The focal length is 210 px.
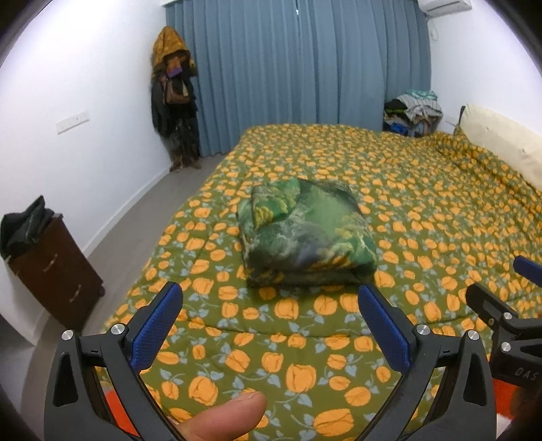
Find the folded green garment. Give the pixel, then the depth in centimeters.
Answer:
(304, 234), 36.2 centimeters

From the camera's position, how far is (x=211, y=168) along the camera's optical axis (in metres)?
2.274

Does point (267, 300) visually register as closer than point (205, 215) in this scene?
Yes

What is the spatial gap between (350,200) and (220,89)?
7.773ft

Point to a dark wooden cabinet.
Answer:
(57, 268)

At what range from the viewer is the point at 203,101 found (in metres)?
2.191

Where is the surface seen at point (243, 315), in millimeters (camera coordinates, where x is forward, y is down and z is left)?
(356, 169, 47)

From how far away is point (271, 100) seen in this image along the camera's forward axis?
2.115 meters

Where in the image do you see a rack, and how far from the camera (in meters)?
(175, 98), 1.693 meters

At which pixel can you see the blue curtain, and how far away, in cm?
(304,75), 187.7 cm

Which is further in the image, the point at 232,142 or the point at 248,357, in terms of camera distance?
the point at 232,142

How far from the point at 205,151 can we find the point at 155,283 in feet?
8.180

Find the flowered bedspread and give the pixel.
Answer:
(423, 189)

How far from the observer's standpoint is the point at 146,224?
4.820 feet

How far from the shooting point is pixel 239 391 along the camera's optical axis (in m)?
0.235

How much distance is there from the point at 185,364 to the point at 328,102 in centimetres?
257.0

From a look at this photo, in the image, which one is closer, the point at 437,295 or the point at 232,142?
the point at 437,295

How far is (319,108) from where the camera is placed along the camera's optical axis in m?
2.118

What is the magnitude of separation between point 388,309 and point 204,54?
282.3 cm

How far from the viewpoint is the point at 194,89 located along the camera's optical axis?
2.080m

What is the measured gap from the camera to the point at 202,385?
23.9 cm

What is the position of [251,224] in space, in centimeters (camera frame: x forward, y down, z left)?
(43.2, 0.1, 3.6)
